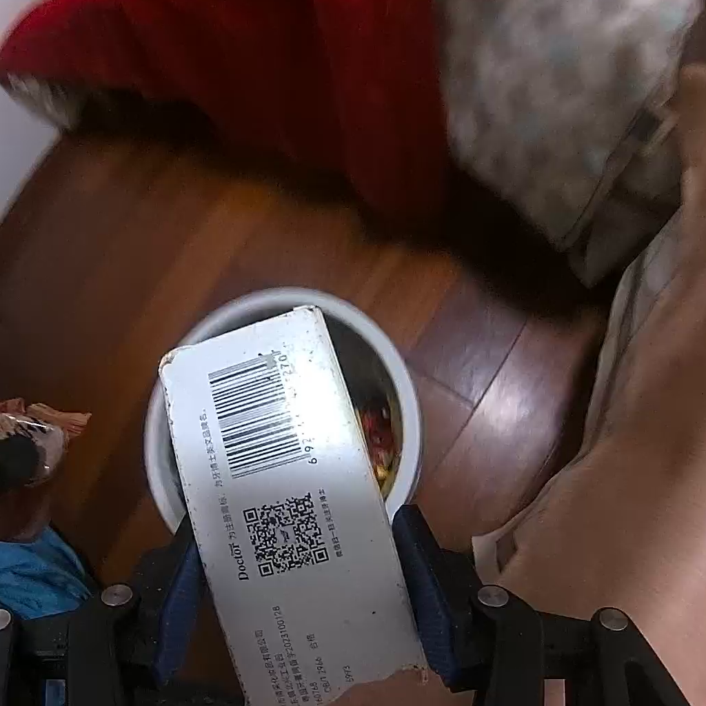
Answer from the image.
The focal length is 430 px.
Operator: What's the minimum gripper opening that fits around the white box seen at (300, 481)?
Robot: roughly 5.1 cm
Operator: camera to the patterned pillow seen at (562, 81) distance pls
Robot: Roughly 21.1 cm from the viewpoint.
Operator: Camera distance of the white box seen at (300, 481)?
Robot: 11.1 cm or so.
